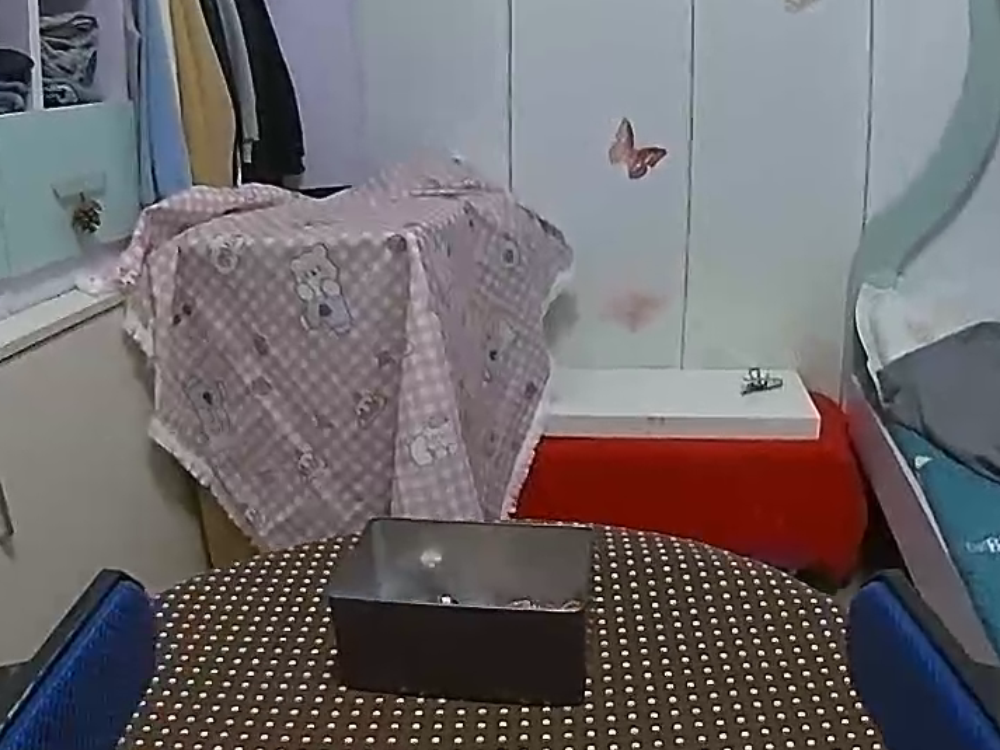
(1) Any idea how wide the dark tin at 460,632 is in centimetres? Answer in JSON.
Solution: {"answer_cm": 13.9}
